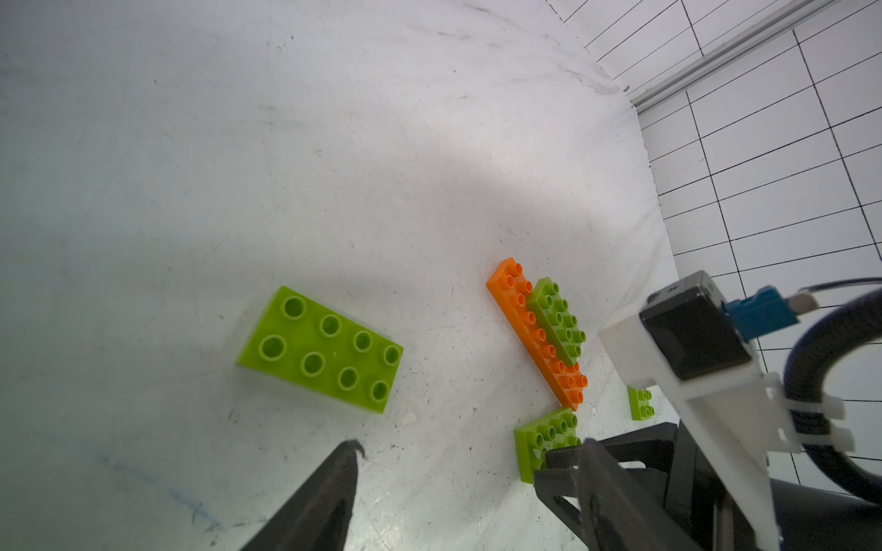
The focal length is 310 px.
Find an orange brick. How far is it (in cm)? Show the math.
Location: (510, 288)
Endpoints: (499, 267), (581, 402)
Span in the image = sqrt((581 - 499)**2 + (402 - 267)**2) = 158 px
Real span ~ 12.5 cm
Distance from the camera = focal length * real span / span in the image = 310 * 12.5 / 158 = 24.5 cm
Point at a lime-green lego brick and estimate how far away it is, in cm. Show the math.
Location: (310, 347)
Endpoints: (259, 324), (396, 372)
Span in the image = sqrt((396 - 259)**2 + (372 - 324)**2) = 145 px
Real span ~ 6.3 cm
Distance from the camera = focal length * real span / span in the image = 310 * 6.3 / 145 = 13.5 cm
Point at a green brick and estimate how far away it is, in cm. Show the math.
Location: (546, 305)
Endpoints: (535, 283), (578, 356)
Span in the image = sqrt((578 - 535)**2 + (356 - 283)**2) = 85 px
Real span ~ 6.4 cm
Distance from the camera = focal length * real span / span in the image = 310 * 6.4 / 85 = 23.3 cm
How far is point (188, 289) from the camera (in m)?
0.113
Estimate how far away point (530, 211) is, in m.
0.297
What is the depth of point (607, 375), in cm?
32.9
